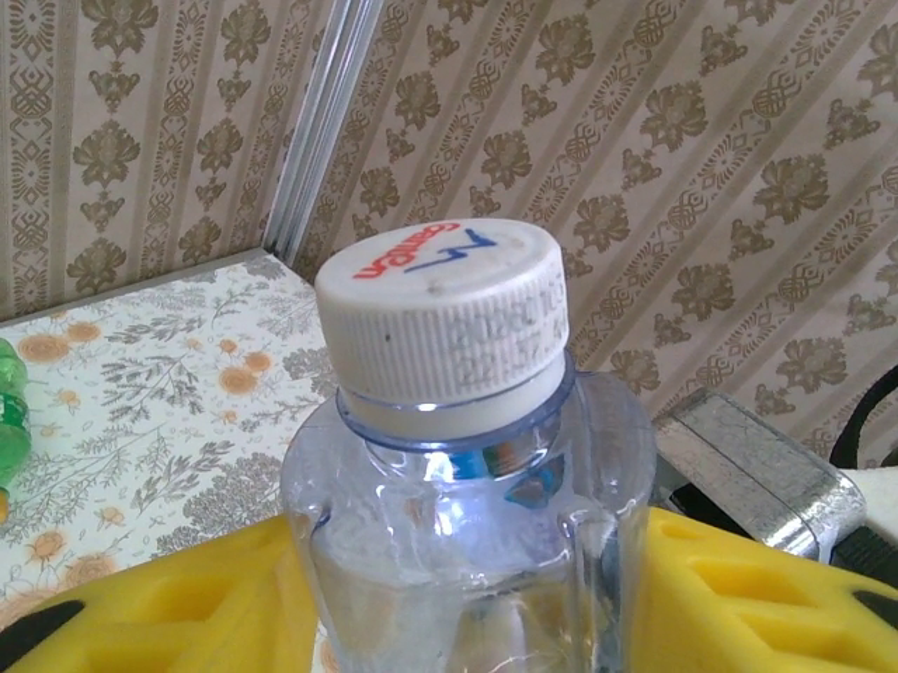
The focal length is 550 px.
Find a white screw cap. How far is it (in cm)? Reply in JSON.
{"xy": [444, 314], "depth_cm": 6.7}
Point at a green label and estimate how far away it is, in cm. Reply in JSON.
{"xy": [14, 410], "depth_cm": 41.4}
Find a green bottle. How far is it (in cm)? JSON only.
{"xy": [14, 375], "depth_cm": 44.4}
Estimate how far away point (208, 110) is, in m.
0.604
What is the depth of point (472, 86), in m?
0.654
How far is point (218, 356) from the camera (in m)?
0.618
